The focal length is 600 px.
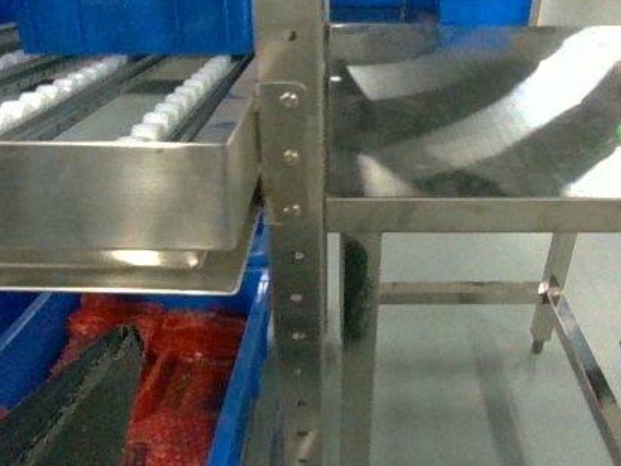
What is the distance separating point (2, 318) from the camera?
1027 millimetres

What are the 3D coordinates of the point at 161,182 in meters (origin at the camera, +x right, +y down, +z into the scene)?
(-0.085, -0.029, 0.346)

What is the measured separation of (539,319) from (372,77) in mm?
855

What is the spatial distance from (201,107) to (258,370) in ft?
1.334

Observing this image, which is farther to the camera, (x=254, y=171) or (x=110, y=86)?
(x=110, y=86)

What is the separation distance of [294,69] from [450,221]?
0.212m

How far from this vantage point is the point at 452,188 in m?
0.562

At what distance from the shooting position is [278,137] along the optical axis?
468mm

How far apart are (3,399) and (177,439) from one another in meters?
0.253

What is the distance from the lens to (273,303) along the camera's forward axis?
22.42 inches

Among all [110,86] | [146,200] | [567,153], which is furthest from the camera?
[110,86]

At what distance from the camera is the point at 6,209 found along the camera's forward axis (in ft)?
1.170

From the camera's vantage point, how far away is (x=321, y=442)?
683 millimetres

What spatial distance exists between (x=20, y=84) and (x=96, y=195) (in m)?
0.540

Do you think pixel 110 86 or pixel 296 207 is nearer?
pixel 296 207

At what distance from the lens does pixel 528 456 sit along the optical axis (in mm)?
1219

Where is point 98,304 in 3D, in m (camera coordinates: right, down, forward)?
(-0.343, 0.116, 0.986)

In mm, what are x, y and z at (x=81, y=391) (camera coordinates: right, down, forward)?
(-30, 21, 80)

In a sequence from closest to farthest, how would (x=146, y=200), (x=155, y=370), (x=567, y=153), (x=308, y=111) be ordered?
(x=146, y=200) < (x=308, y=111) < (x=567, y=153) < (x=155, y=370)

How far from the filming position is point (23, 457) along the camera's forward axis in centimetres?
6.9

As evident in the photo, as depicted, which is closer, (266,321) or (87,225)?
(87,225)

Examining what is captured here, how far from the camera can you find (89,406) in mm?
81

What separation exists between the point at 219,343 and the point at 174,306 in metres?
0.118
